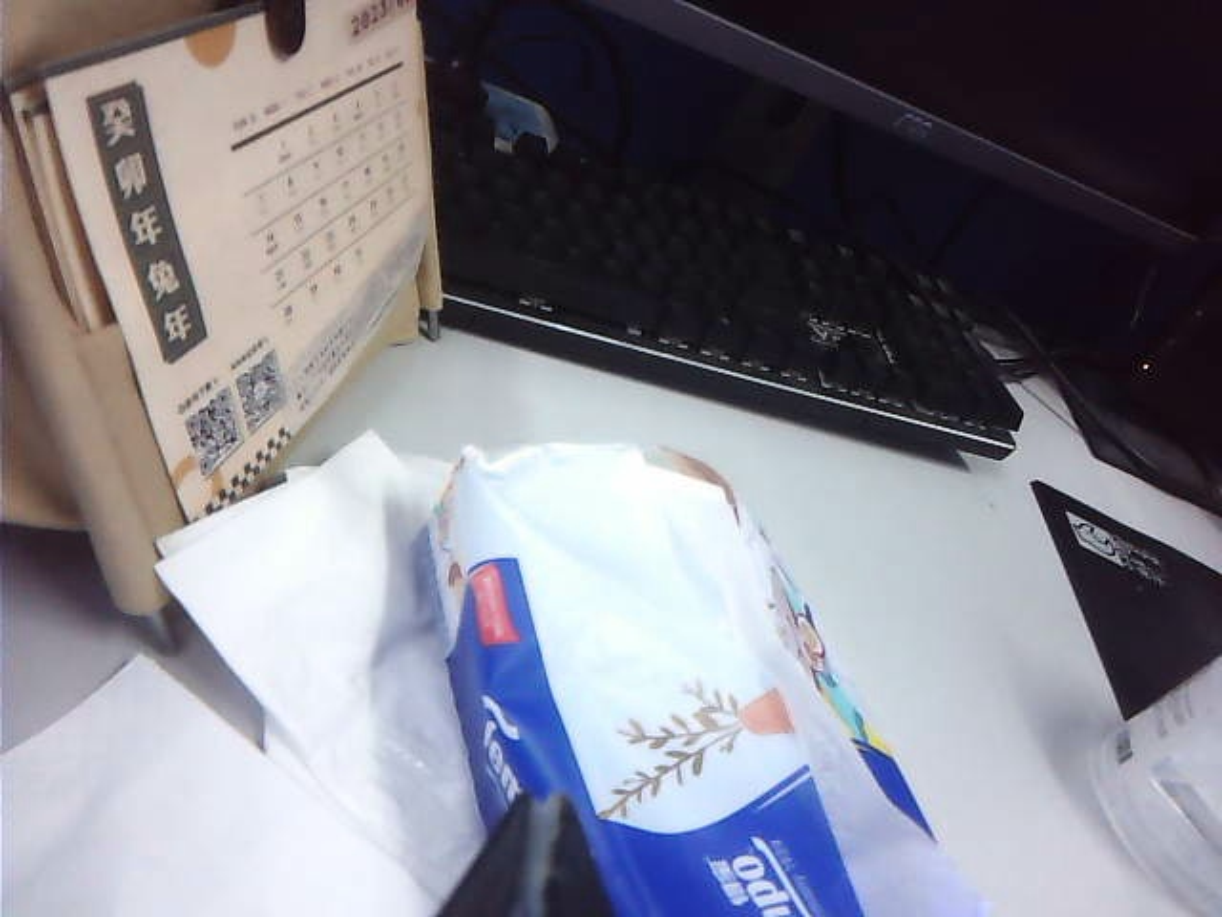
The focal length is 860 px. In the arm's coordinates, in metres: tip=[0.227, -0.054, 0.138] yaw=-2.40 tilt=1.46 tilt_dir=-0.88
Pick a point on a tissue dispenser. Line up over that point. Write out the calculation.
Tissue dispenser: pixel (659, 669)
Spot straight below the gripper: below the picture
Gap right in the picture: about 0.048 m
Gap up in the picture: about 0.089 m
Picture right, in the arm's axes = (cos(yaw), sin(yaw)) = (cos(-2.40), sin(-2.40)) = (-0.737, -0.675)
Picture up, in the arm's axes = (-sin(yaw), cos(yaw)) = (0.675, -0.737)
Move = gap right * picture right + gap up * picture up = 0.048 * (-0.737, -0.675) + 0.089 * (0.675, -0.737) = (0.025, -0.098) m
Target = tip + move = (0.227, -0.054) + (0.025, -0.098) = (0.252, -0.152) m
Length of the move = sqrt(0.025^2 + (-0.098)^2) = 0.101 m
Lined up already (within 0.02 m)? 0.101 >= 0.02, so no
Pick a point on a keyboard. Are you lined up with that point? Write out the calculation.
Keyboard: pixel (726, 287)
Spot straight below the gripper: below the picture
Gap right in the picture: about 0.095 m
Gap up in the picture: about 0.367 m
Picture right, in the arm's axes = (cos(yaw), sin(yaw)) = (cos(-2.40), sin(-2.40)) = (-0.737, -0.675)
Picture up, in the arm's axes = (-sin(yaw), cos(yaw)) = (0.675, -0.737)
Move = gap right * picture right + gap up * picture up = 0.095 * (-0.737, -0.675) + 0.367 * (0.675, -0.737) = (0.178, -0.335) m
Target = tip + move = (0.227, -0.054) + (0.178, -0.335) = (0.405, -0.389) m
Length of the move = sqrt(0.178^2 + (-0.335)^2) = 0.379 m
Lined up (within 0.02 m)? 0.379 >= 0.02, so no
